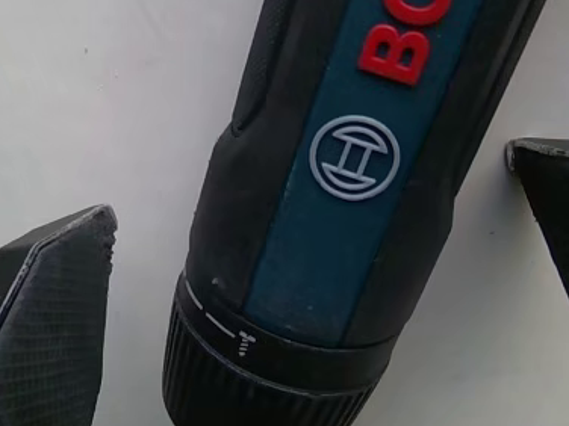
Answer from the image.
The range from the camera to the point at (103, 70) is 12.3 centimetres.
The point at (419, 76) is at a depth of 7.5 centimetres.
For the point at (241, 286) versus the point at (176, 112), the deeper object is the point at (176, 112).
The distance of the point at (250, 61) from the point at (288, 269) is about 3.0 centimetres.
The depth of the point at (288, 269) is 8.7 centimetres.
